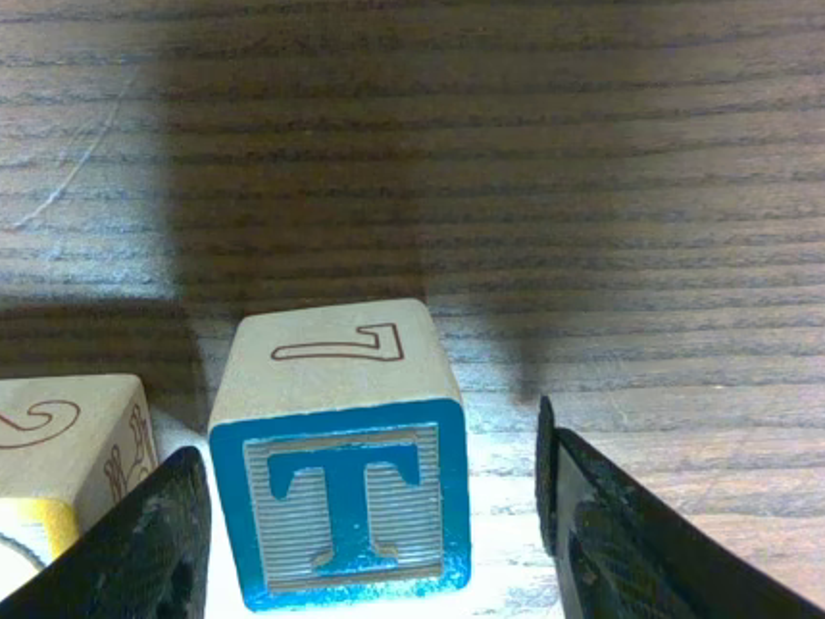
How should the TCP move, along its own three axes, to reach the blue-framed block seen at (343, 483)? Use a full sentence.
The fingertips will meet the blue-framed block seen at (343, 483) after a gripper-frame move of 0.2 centimeters left, 1.4 centimeters up and 1.1 centimeters back.
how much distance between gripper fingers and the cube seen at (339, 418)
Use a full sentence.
The distance from the fingertips to the cube seen at (339, 418) is 2.5 centimeters.
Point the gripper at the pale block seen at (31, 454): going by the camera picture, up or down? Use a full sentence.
From the wrist cam's viewpoint, getting the tool on the pale block seen at (31, 454) means going up.
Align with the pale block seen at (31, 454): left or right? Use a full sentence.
To reach the pale block seen at (31, 454), the hand has to go left.
